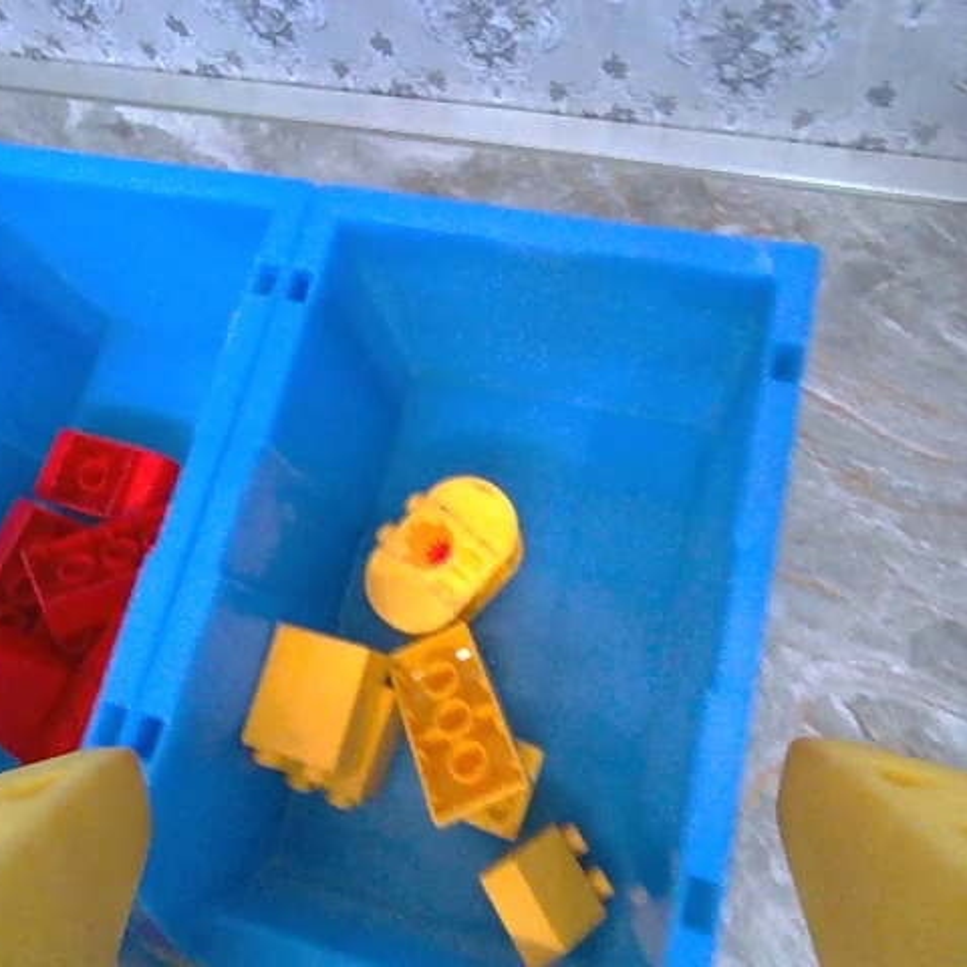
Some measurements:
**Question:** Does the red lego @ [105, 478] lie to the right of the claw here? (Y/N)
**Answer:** N

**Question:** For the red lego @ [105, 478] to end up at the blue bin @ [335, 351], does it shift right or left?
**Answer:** right

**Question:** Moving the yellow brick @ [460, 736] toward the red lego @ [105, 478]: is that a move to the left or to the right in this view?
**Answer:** left

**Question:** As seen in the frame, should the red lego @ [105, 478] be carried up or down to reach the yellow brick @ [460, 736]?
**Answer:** down

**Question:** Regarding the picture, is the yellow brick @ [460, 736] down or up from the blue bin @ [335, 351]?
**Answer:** down

